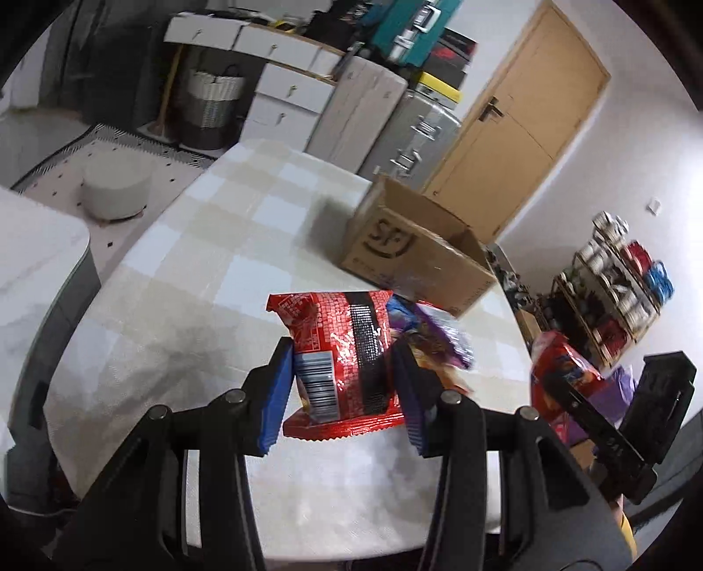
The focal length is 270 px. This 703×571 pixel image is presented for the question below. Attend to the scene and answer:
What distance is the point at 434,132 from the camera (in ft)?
3.792

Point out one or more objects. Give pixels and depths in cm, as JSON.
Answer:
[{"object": "flat red snack packet", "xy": [341, 356], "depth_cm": 10.0}, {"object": "bench", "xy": [198, 264], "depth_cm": 25.2}, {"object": "open cardboard box", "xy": [418, 255], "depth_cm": 31.9}]

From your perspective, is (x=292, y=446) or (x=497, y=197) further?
(x=497, y=197)

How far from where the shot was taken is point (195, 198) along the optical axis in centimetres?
31.2

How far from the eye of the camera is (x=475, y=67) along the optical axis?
126.6cm

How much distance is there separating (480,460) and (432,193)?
2.169 meters

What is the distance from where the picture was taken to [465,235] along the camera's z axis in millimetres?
440

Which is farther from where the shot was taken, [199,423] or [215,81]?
[215,81]

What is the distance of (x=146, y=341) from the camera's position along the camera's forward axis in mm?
176

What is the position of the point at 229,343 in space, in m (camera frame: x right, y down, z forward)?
(-0.100, 0.059, 0.217)

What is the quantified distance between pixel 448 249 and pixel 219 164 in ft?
1.234

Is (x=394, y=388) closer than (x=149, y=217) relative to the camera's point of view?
Yes

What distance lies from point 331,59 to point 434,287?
1198mm

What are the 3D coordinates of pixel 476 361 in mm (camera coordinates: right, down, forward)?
(200, 130, 358)

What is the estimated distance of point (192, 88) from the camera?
37.18 inches

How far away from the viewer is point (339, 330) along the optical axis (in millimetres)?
103

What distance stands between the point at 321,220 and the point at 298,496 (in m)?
0.363

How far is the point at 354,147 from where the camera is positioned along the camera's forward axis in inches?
48.80
